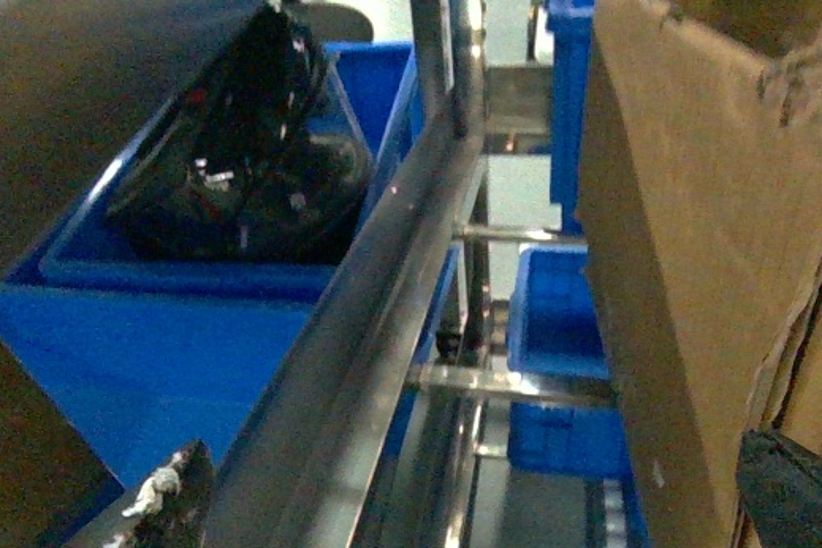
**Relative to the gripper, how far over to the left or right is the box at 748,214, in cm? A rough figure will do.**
8 cm to the right

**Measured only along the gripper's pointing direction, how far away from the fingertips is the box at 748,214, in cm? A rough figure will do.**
10 cm

